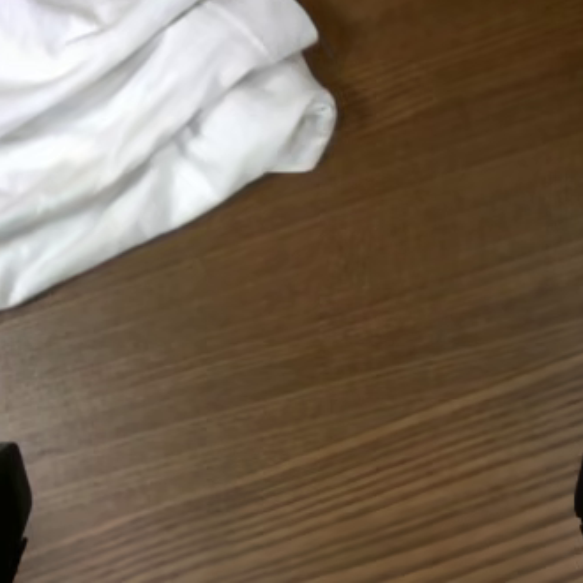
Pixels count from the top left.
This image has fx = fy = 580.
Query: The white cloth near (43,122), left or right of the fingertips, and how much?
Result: 125 mm left, approximately.
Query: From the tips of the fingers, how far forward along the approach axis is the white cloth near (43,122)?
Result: 190 mm or so.
